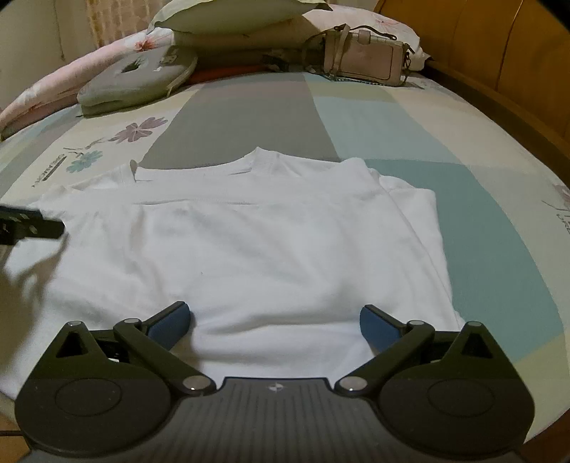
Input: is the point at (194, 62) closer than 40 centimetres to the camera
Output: no
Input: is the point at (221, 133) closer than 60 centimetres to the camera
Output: yes
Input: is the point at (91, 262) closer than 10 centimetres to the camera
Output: no
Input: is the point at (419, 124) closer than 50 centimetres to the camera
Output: yes
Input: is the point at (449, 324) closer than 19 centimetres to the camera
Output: yes
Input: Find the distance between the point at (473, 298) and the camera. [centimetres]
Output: 14.9
